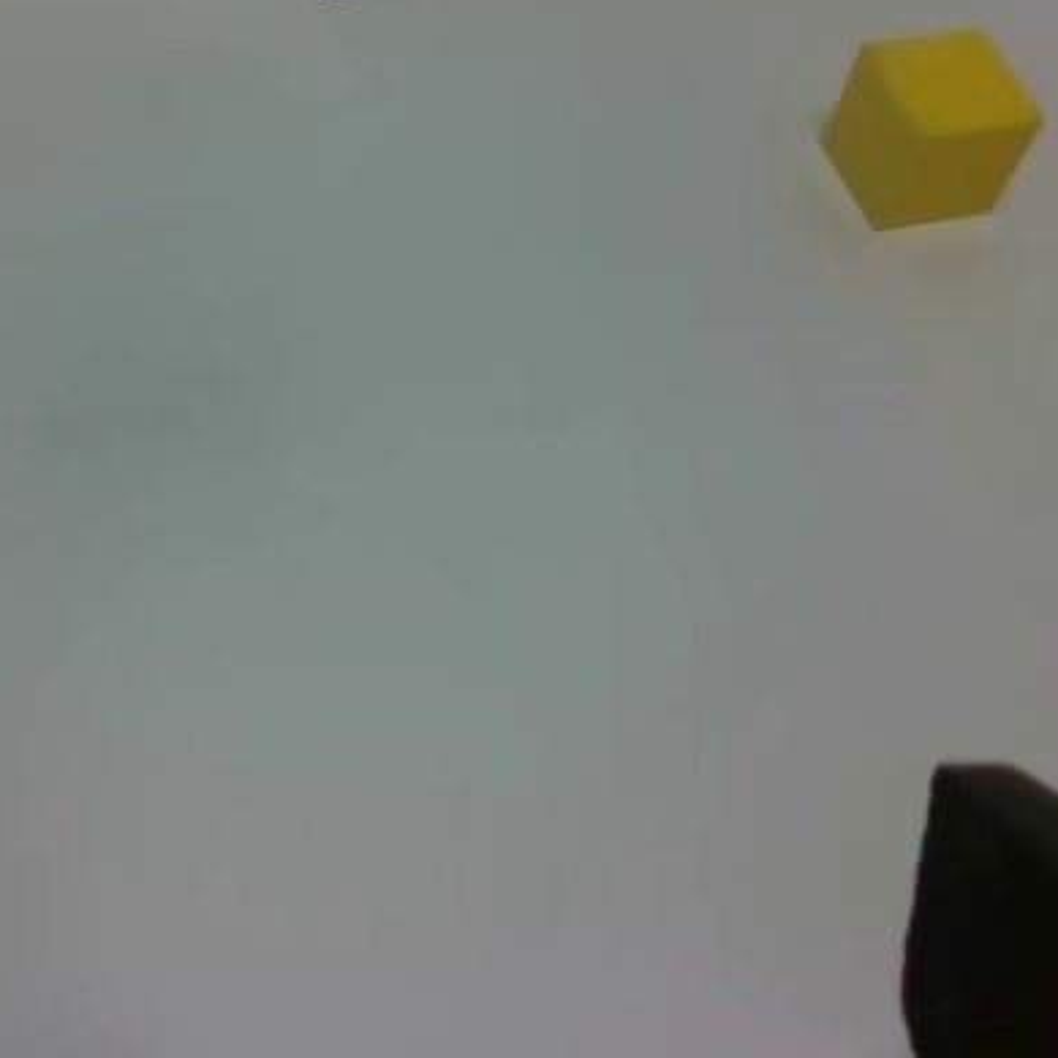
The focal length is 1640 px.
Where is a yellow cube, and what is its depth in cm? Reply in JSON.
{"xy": [931, 129], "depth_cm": 41.6}
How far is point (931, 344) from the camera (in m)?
0.422
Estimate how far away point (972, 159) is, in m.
0.425
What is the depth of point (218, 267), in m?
0.422
